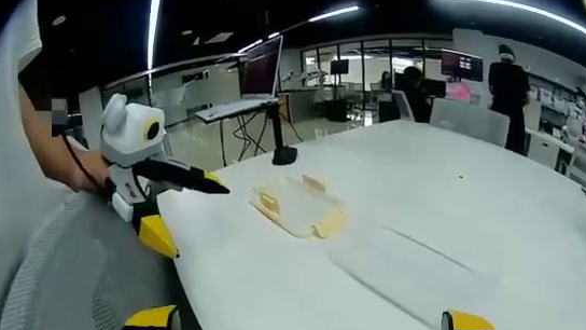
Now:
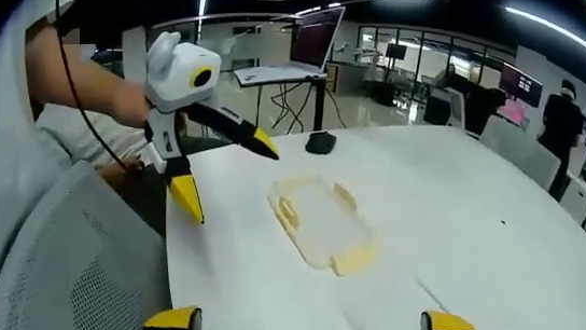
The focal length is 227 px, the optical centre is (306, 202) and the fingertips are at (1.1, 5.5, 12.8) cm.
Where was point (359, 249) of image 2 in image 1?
[335, 217]
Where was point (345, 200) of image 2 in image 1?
[315, 187]
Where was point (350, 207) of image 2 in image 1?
[320, 190]
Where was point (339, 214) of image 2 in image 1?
[313, 198]
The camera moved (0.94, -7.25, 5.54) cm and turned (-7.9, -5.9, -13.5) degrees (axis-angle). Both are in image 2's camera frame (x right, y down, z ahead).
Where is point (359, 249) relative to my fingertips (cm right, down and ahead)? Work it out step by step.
Match in image 1: (335, 217)
Lens distortion: small
Corrected for the turn = (335, 217) rotated by (7.9, 5.9, 13.5) degrees = (358, 195)
Parallax in y = 195 − 249 = -54 px
Pixels from centre = 195 − 202 = -7 px
Depth = (focal length × move down − pixels from centre × move ahead) / parallax = (227 × (-7.25) − (-7) × 5.54) / (-54) = (-1645.75 − (-38.78)) / (-54) = -1606.97 / (-54) = 29.8 cm
Right of the camera ≈ 7.1 cm
Down from the camera ≈ 6.4 cm
From the fingertips = (right, down, depth) − fingertips = (7.1, 6.4, 29.8) − (1.1, 5.5, 12.8) = (6.0, 0.9, 17.0) cm
Would closing now pinch that exact spot? no
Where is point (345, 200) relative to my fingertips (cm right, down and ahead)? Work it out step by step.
Match in image 1: (315, 187)
Lens distortion: small
Corrected for the turn = (315, 187) rotated by (7.9, 5.9, 13.5) degrees = (346, 160)
Parallax in y = 160 − 200 = -40 px
Pixels from centre = 160 − 202 = -42 px
Depth = (focal length × move down − pixels from centre × move ahead) / parallax = (227 × (-7.25) − (-42) × 5.54) / (-40) = (-1645.75 − (-232.68)) / (-40) = -1413.07 / (-40) = 35.3 cm
Right of the camera = (x − centre x) × depth / focal length = (345 − 306) × 35.3 / 227 = 6.1 cm
Down from the camera = (y − centre y) × depth / focal length = (200 − 202) × 35.3 / 227 = -0.3 cm
From the fingertips = (right, down, depth) − fingertips = (6.1, -0.3, 35.3) − (1.1, 5.5, 12.8) = (5.0, -5.8, 22.5) cm
Would closing now pinch that exact spot? no
